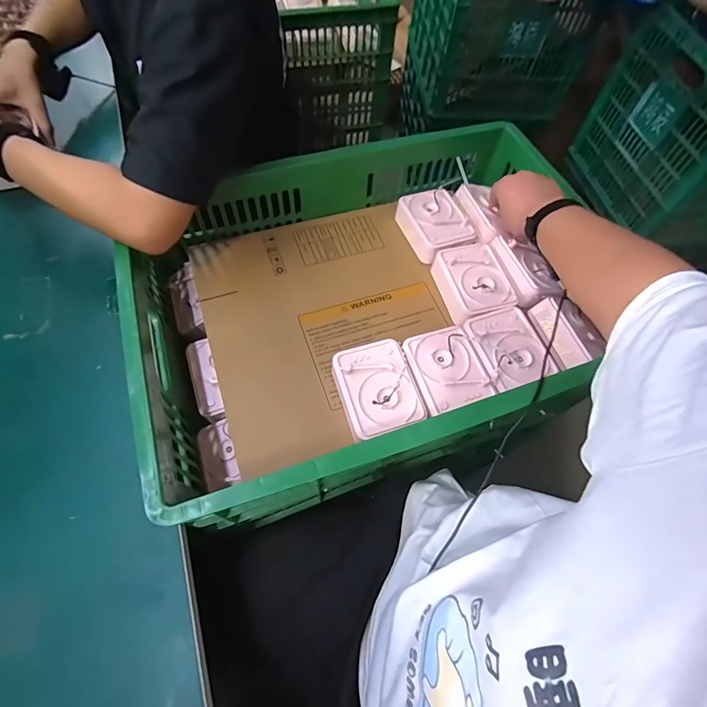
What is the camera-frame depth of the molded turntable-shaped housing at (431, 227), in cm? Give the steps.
Edges: (398, 200), (432, 261)
Real size across the view ≈ 12.2 cm
Size in pixels = √((432 − 398)² + (261 − 200)²) = 70 px
Focal length ≈ 390 px
Distance from the camera = focal length × real size / size in pixels = 390 × 12.2 / 70 = 68.0 cm
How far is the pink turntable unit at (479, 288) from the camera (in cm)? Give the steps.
Edges: (455, 247), (486, 312)
Real size across the view ≈ 11.6 cm
Size in pixels = √((486 − 455)² + (312 − 247)²) = 72 px
Distance from the camera = focal length × real size / size in pixels = 390 × 11.6 / 72 = 62.8 cm
